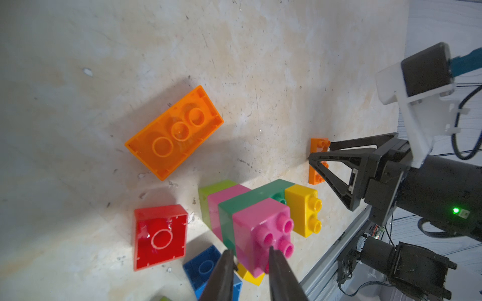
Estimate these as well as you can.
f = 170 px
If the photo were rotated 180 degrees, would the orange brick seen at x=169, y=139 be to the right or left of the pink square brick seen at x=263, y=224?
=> right
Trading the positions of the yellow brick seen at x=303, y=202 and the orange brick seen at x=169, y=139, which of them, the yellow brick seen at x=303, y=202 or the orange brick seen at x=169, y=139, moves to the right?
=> the orange brick
